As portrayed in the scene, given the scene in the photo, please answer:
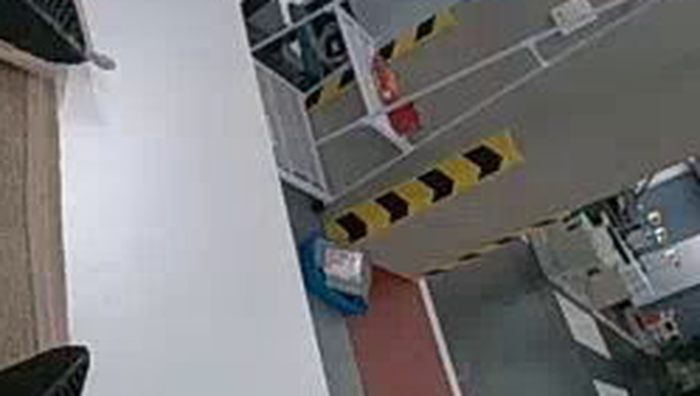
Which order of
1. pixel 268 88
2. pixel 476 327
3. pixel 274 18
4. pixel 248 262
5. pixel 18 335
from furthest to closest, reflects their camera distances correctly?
1. pixel 476 327
2. pixel 274 18
3. pixel 268 88
4. pixel 248 262
5. pixel 18 335

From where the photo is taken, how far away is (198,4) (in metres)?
0.555

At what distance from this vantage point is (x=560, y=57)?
1986 mm

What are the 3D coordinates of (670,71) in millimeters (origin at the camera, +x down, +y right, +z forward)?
(-396, 1000, 1951)

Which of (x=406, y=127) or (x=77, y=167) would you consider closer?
(x=77, y=167)

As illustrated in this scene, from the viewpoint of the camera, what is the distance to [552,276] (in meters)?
6.602

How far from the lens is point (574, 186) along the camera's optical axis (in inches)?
98.28

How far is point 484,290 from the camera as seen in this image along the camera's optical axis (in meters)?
4.196

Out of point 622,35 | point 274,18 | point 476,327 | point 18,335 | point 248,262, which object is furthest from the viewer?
point 476,327

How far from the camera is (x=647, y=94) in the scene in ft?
6.638

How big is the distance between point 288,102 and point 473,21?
79.7cm

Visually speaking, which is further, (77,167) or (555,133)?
(555,133)

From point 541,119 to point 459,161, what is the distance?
310 mm

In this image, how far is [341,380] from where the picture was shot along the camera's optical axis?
205.5cm

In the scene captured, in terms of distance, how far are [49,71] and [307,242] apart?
1899 millimetres

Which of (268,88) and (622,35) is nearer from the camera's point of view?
(622,35)

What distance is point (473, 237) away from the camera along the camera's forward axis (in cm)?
271.3

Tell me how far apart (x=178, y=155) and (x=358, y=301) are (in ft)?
6.132

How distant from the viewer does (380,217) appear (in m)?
2.366

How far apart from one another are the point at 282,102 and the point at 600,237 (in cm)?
622.4

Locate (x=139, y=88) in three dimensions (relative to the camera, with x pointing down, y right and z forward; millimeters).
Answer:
(-76, -147, 418)

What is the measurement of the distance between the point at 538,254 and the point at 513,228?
4112mm

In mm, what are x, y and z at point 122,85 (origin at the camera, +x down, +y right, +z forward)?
(-76, -154, 405)
